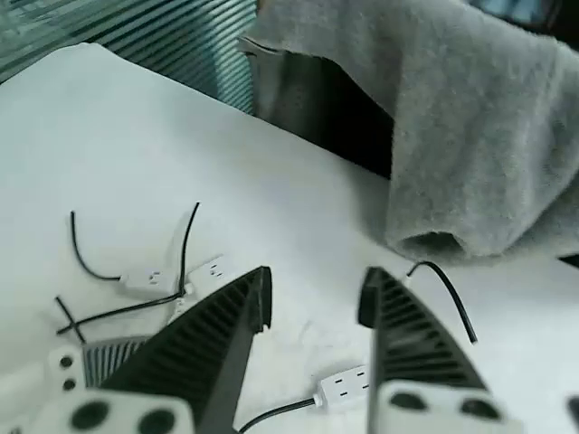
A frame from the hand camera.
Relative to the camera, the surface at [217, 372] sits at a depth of 8.7 cm.
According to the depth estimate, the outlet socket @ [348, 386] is 39.5 cm from the camera.
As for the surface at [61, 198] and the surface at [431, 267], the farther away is the surface at [61, 198].
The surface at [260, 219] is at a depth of 53.3 cm.
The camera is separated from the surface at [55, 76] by 73.8 cm.
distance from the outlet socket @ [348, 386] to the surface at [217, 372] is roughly 34.4 cm
